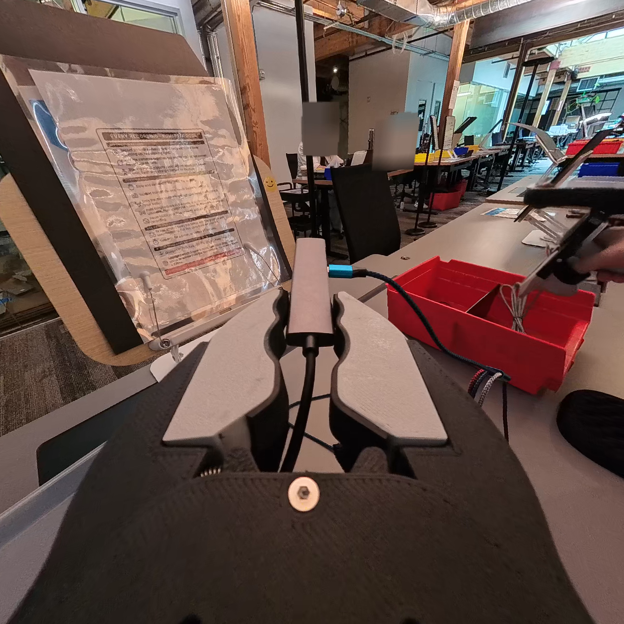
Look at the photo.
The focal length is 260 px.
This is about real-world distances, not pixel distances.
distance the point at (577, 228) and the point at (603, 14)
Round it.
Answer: approximately 6.4 metres
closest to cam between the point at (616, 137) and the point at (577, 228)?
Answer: the point at (577, 228)
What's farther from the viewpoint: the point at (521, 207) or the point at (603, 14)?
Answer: the point at (603, 14)
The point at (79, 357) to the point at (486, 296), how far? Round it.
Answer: approximately 2.2 metres
